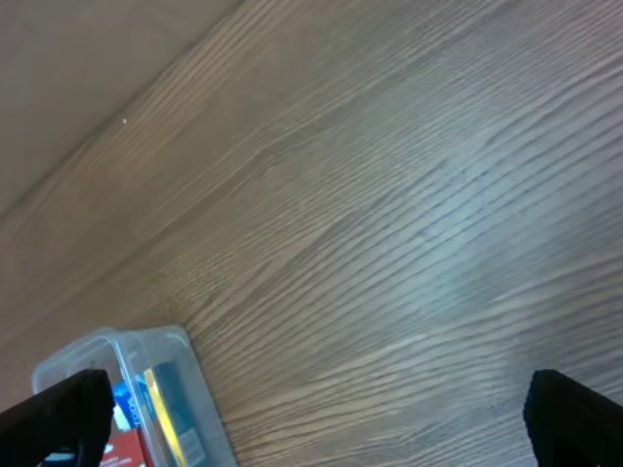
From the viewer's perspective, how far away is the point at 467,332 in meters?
0.352

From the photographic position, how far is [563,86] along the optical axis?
32.5 cm

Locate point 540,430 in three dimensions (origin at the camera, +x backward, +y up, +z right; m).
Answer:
(-0.089, -0.041, 0.047)

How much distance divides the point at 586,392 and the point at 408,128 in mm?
322

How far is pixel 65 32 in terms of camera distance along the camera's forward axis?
0.408m

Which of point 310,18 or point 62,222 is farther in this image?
point 62,222

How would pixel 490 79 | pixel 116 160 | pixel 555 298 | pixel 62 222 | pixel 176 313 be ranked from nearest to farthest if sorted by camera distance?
pixel 555 298 < pixel 490 79 < pixel 176 313 < pixel 116 160 < pixel 62 222

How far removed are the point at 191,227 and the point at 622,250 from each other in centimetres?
39.1

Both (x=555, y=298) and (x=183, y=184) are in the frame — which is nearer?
(x=555, y=298)

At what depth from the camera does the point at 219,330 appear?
0.457 m

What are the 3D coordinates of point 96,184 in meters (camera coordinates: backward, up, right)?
(-0.539, 0.061, -0.267)

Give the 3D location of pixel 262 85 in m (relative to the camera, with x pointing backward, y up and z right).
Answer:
(-0.438, 0.149, -0.049)

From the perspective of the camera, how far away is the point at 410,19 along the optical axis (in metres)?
0.375

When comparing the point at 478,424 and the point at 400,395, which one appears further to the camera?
the point at 400,395

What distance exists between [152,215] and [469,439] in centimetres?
39.2

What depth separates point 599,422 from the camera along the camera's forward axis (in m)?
0.071

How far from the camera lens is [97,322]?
0.537 meters

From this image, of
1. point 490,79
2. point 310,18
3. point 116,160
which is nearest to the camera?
point 490,79

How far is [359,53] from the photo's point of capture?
0.395 metres

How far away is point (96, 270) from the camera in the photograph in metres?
0.537

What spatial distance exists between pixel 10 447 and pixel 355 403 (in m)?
0.360

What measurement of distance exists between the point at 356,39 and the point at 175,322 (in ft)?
1.141

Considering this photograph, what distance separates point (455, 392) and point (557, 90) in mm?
250
